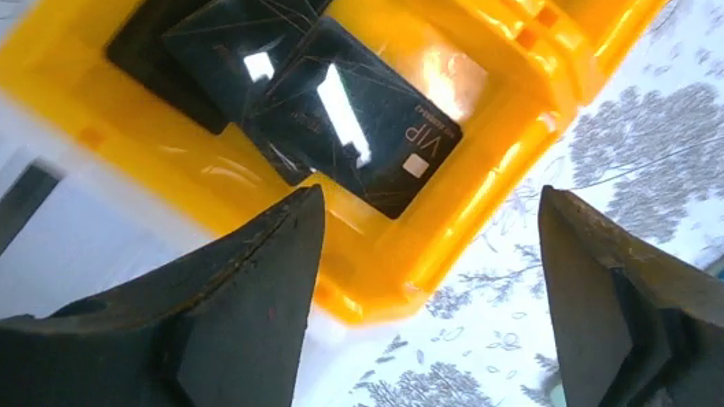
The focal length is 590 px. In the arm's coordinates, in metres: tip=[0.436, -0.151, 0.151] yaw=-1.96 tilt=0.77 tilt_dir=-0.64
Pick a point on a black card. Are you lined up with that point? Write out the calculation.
Black card: at (344, 115)
Going straight down, the gripper lands at: (376, 137)
Error right in the picture ~ -0.014 m
Error up in the picture ~ 0.010 m
Picture right, in the arm's axes = (cos(yaw), sin(yaw)) = (cos(-1.96), sin(-1.96)) = (-0.379, -0.925)
Picture up, in the arm's axes = (-sin(yaw), cos(yaw)) = (0.925, -0.379)
Move = error right * picture right + error up * picture up = -0.014 * (-0.379, -0.925) + 0.010 * (0.925, -0.379) = (0.015, 0.009) m
New position = tip + move = (0.436, -0.151) + (0.015, 0.009) = (0.451, -0.142) m
Distance to move = sqrt(0.015**2 + 0.009**2) = 0.017 m
Lined up (within 0.02 m)? 0.017 < 0.02, so yes
